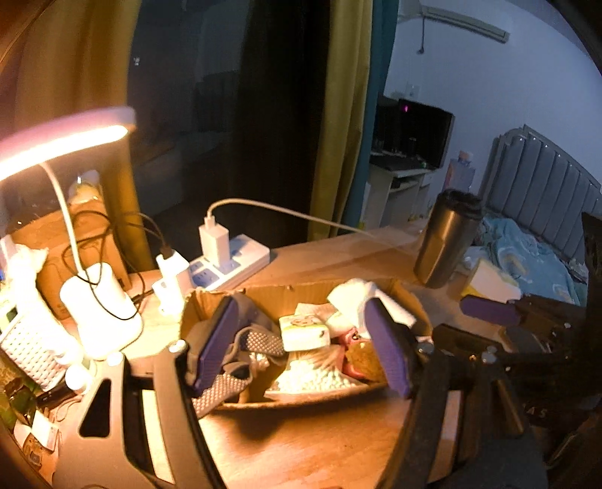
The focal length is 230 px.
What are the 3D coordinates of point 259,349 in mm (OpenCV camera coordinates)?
(-39, 103, 206)

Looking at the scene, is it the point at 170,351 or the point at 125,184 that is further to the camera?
the point at 125,184

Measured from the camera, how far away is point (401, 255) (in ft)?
1.451

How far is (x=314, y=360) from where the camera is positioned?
20.2cm

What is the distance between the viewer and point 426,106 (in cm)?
126.3

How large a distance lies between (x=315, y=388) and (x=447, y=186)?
461mm

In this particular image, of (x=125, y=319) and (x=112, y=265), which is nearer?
(x=125, y=319)

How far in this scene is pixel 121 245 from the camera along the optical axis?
339 millimetres

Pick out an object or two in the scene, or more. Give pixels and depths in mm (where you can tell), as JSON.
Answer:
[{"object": "wooden bench", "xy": [301, 444]}, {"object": "small green-and-white packet", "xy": [305, 331], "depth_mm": 220}, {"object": "shallow cardboard box", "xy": [211, 301]}, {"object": "grey patterned strap", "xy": [260, 342], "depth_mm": 211}, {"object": "lit desk lamp", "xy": [102, 301]}, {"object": "white power strip", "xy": [233, 263], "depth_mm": 343}]

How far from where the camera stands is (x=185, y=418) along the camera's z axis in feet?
0.151

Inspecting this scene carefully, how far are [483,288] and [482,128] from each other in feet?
5.920

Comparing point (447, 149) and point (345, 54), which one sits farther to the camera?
point (447, 149)

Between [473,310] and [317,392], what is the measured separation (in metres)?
0.153

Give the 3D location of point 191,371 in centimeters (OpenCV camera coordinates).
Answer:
(-4.0, 4.7, 7.0)

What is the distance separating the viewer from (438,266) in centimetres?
33.8

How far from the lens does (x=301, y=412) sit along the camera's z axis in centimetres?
19.6

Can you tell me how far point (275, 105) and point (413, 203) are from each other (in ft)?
3.767

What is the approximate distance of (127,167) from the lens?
0.278 meters
